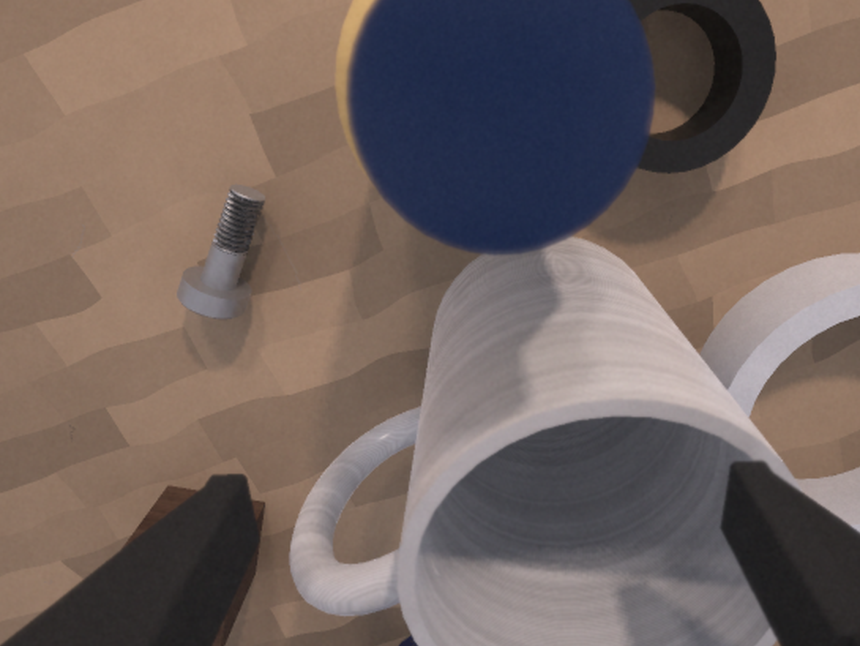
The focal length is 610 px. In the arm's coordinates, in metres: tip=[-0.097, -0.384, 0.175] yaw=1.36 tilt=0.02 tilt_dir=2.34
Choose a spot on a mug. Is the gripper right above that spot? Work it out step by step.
Mug: at (559, 506)
Spot straight below the gripper: (482, 294)
Offset right in the picture ≈ 0.021 m
Offset up in the picture ≈ -0.052 m
Picture right, in the arm's axes = (cos(yaw), sin(yaw)) = (cos(1.36), sin(1.36)) = (0.209, 0.978)
Picture up, in the arm's axes = (-sin(yaw), cos(yaw)) = (-0.978, 0.209)
Move = offset right · picture right + offset up · picture up = 0.021 · (0.209, 0.978) + (-0.052) · (-0.978, 0.209) = (0.055, 0.010) m
Goal = tip + move = (-0.097, -0.384) + (0.055, 0.010) = (-0.042, -0.374) m
Distance to move = √(0.055² + 0.010²) = 0.056 m
Lined up (within 0.02 m)? 0.056 ≥ 0.02, so no
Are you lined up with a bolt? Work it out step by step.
Bolt: at (224, 259)
Spot straight below the gripper: (482, 294)
Offset right in the picture ≈ -0.072 m
Offset up in the picture ≈ 0.016 m
Picture right, in the arm's axes = (cos(yaw), sin(yaw)) = (cos(1.36), sin(1.36)) = (0.209, 0.978)
Picture up, in the arm's axes = (-sin(yaw), cos(yaw)) = (-0.978, 0.209)
Move = offset right · picture right + offset up · picture up = -0.072 · (0.209, 0.978) + 0.016 · (-0.978, 0.209) = (-0.031, -0.067) m
Goal = tip + move = (-0.097, -0.384) + (-0.031, -0.067) = (-0.128, -0.451) m
Distance to move = √((-0.031)² + (-0.067)²) = 0.074 m
Lined up (within 0.02 m)? 0.074 ≥ 0.02, so no
